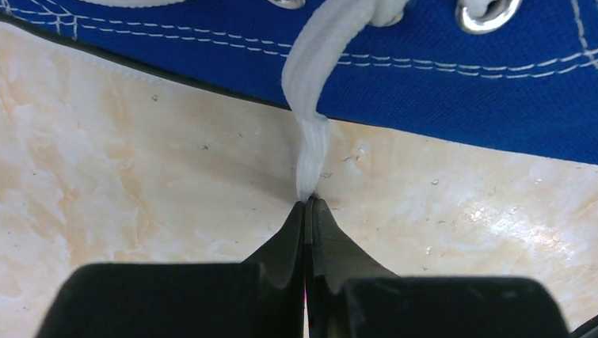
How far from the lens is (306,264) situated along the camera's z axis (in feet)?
0.293

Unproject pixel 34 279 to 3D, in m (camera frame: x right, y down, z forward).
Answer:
(-0.140, 0.059, 0.186)

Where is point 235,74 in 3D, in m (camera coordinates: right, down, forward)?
(-0.016, -0.024, 0.088)

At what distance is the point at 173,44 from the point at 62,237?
134 millimetres

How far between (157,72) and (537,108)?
0.093 meters

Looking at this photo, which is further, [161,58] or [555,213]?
[555,213]

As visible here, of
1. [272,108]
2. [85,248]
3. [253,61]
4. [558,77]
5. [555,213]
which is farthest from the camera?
[85,248]

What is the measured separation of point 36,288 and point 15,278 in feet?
0.036

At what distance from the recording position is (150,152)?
0.140 meters

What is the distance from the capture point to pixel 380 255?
0.544 ft

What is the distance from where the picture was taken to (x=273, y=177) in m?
0.144

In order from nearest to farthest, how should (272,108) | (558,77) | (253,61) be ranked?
(558,77) → (253,61) → (272,108)

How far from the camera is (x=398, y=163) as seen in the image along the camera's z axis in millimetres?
138

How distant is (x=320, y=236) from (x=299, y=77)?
0.162 feet

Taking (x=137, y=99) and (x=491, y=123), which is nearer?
(x=491, y=123)

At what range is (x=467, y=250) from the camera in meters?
0.162

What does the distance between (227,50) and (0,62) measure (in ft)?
0.323

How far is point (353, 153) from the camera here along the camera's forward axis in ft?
0.447

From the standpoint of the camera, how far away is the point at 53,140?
139 millimetres

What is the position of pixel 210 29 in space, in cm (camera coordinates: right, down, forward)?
(-2.0, -3.2, 7.7)

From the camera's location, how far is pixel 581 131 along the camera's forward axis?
0.081m

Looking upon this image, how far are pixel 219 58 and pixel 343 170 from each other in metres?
0.073

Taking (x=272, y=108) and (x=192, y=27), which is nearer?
(x=192, y=27)
